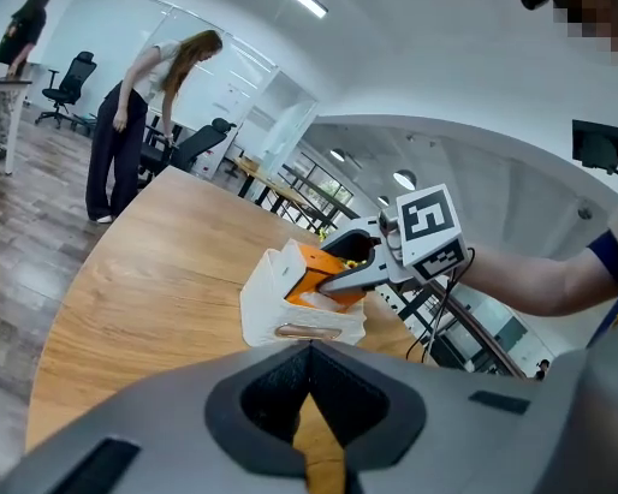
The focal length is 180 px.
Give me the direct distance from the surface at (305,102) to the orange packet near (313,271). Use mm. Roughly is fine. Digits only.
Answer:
4079
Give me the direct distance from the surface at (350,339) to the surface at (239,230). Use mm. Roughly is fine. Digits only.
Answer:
406
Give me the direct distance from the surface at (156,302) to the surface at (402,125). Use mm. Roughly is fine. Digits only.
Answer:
2378
